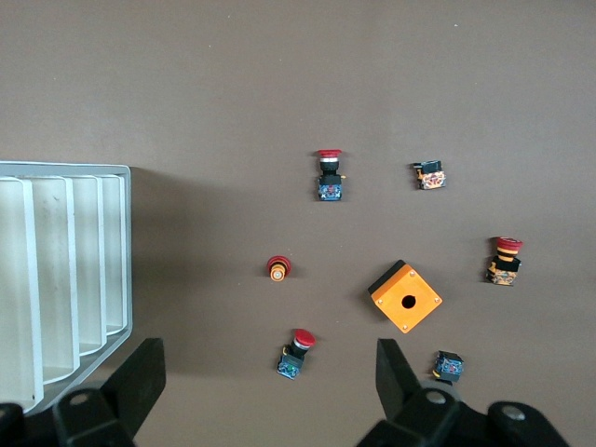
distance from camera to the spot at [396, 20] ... 54.0 cm
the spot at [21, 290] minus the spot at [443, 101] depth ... -17.5 cm
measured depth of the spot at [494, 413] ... 9.9 cm
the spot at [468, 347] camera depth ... 62.3 cm
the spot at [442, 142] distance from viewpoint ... 56.9 cm
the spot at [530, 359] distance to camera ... 62.8 cm
